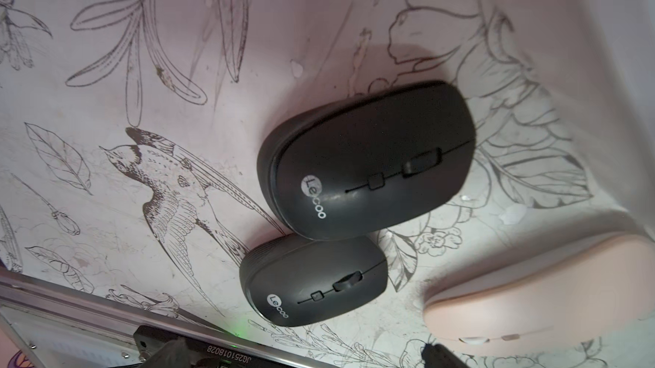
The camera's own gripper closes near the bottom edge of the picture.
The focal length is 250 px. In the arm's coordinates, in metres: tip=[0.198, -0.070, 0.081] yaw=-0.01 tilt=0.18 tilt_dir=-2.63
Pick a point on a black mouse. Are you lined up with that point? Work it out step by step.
Black mouse: pixel (306, 280)
Where the gripper would land: (322, 258)
Gap right in the image ≈ -0.008 m
Gap up in the image ≈ -0.012 m
Image right, in the arm's axes = (cos(yaw), sin(yaw)) = (cos(-0.01), sin(-0.01)) = (1.000, -0.010)
Image up, in the arm's axes = (-sin(yaw), cos(yaw)) = (0.010, 1.000)
Move = gap right × image right + gap up × image up = -0.008 × (1.000, -0.010) + (-0.012) × (0.010, 1.000) = (-0.008, -0.012) m
New position = tip + move = (0.198, -0.070) + (-0.008, -0.012) = (0.190, -0.082) m
Distance to move = √((-0.008)² + (-0.012)²) = 0.014 m
Lined up (within 0.02 m)? 0.014 < 0.02, so yes
